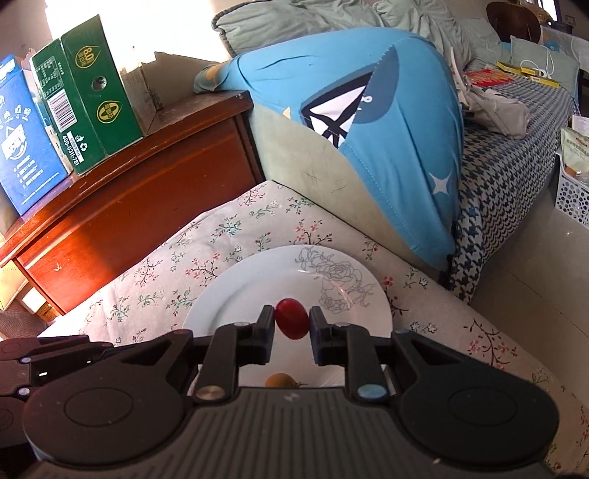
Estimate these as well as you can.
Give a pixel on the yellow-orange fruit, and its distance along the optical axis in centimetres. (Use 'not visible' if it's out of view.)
column 280, row 380, 19 cm

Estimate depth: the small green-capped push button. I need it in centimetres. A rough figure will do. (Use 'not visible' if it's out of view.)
not visible

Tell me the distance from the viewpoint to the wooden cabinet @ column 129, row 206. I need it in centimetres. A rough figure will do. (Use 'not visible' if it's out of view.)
36 cm

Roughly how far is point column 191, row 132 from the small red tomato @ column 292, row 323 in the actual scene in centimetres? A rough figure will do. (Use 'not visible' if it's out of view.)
32 cm

